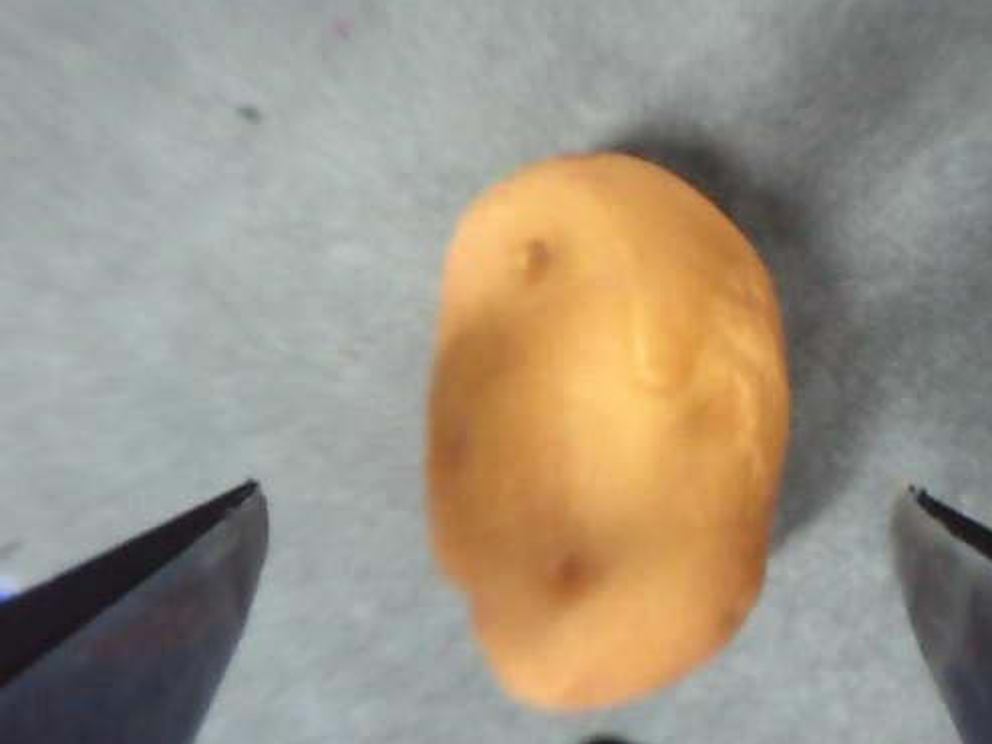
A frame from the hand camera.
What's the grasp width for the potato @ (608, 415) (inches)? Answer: Best guess: 2.2 inches.
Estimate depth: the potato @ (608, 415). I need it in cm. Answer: Roughly 12.7 centimetres.
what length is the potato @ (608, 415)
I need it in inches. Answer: I'd put the potato @ (608, 415) at 3.4 inches.
